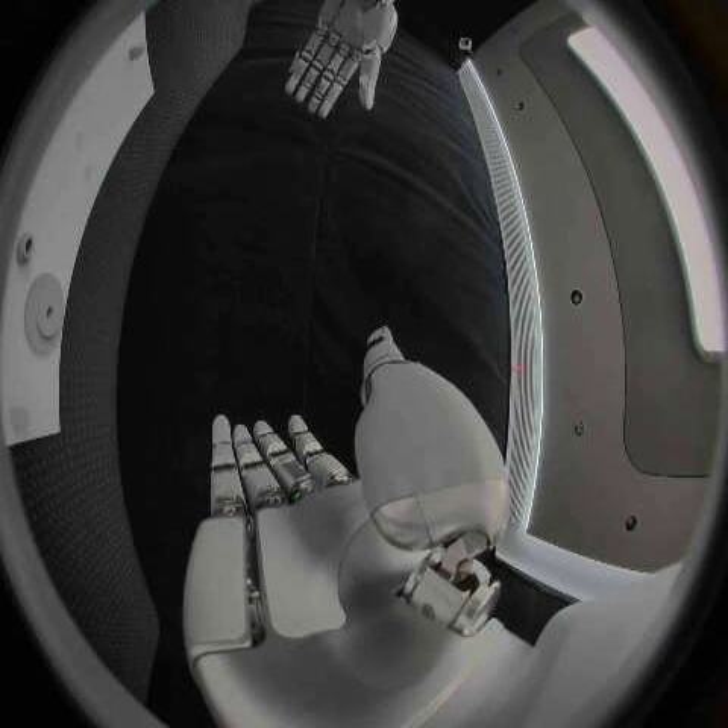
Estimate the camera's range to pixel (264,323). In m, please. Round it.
0.55 meters.
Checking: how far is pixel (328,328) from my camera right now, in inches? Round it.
24 inches.
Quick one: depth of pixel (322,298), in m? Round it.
0.61 meters.
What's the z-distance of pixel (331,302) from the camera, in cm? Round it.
61 centimeters.
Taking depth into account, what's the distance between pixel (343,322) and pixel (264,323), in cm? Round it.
23 centimeters.
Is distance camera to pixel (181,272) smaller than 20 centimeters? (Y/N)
N.
